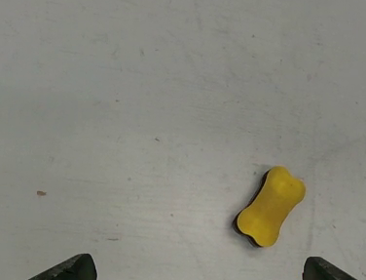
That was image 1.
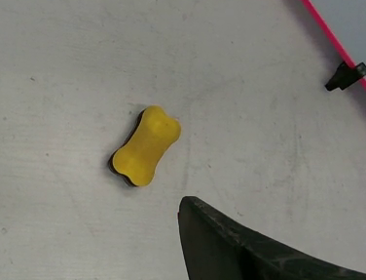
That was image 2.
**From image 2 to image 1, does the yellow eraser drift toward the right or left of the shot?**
Right

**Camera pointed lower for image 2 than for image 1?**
Yes

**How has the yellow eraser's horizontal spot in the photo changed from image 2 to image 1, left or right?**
Right

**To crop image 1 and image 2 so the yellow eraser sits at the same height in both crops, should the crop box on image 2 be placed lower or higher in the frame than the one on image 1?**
Higher

